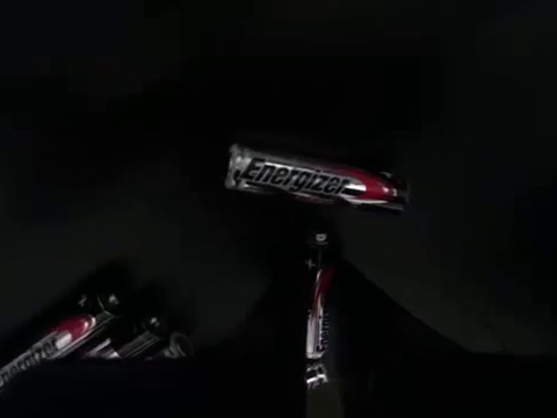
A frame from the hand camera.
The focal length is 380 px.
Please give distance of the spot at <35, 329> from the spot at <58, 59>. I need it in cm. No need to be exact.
They're about 7 centimetres apart.

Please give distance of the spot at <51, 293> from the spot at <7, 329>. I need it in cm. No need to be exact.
They're about 2 centimetres apart.

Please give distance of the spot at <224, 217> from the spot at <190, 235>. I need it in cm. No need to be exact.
They're about 1 centimetre apart.

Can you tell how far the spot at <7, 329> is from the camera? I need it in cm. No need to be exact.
I'd say 10 centimetres.

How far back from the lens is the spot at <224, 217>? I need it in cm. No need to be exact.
Estimated at 9 centimetres.

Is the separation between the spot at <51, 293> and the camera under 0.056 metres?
No

